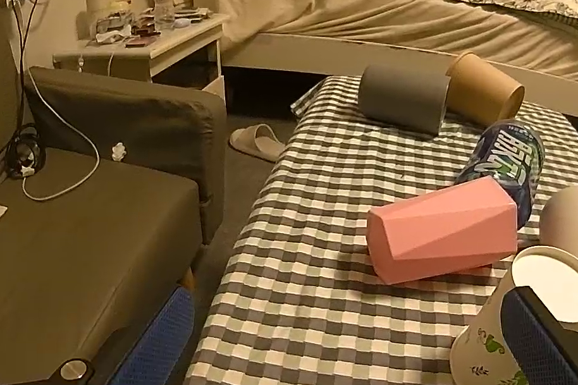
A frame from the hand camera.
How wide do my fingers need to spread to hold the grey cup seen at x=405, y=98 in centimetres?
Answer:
6.8 cm
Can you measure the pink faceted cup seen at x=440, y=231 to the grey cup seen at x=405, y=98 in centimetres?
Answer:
22.3 cm
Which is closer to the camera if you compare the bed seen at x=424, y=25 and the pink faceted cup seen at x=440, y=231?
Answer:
The pink faceted cup
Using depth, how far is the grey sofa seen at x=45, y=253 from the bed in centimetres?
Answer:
122.4 cm
